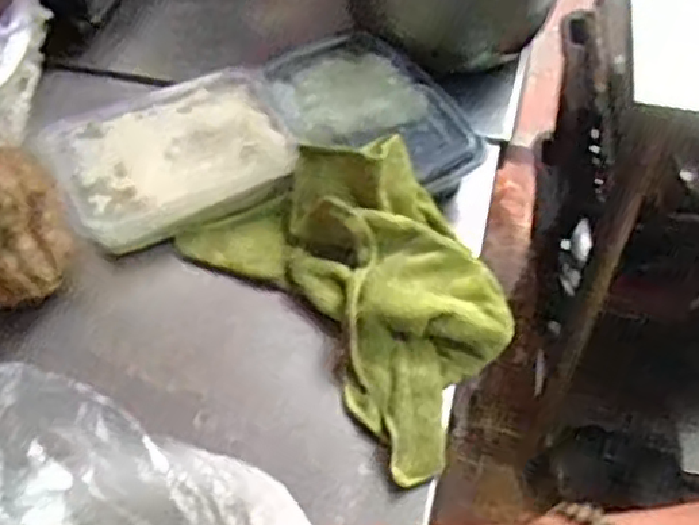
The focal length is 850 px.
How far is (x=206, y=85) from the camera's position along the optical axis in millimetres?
737

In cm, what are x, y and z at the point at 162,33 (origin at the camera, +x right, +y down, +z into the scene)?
(-18.5, -22.7, 86.0)

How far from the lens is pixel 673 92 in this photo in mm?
1888

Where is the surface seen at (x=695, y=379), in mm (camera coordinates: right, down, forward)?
(619, 210, 1512)

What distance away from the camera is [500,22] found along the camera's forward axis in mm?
790

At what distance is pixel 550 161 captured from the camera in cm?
146.4

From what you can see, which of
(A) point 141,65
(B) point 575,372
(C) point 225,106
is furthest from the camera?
(B) point 575,372

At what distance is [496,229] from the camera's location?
1.766m

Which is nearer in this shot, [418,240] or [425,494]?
[425,494]

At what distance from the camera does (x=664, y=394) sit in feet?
5.017

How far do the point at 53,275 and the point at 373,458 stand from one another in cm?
26.5

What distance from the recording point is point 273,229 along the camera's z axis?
27.09 inches

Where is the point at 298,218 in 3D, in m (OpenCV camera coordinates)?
(-0.041, -0.035, 0.682)

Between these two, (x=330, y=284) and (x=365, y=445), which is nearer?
(x=365, y=445)

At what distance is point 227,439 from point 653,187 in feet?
2.726

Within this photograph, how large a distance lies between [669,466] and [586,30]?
0.702 m

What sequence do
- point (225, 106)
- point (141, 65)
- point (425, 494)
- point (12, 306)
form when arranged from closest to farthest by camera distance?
1. point (425, 494)
2. point (12, 306)
3. point (225, 106)
4. point (141, 65)

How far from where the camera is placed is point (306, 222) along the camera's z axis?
68.1cm

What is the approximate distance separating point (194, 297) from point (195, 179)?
0.306 ft

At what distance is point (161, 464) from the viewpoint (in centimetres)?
52.8

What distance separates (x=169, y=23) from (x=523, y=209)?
1.085 metres

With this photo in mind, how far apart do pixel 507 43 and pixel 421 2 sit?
10.3 centimetres
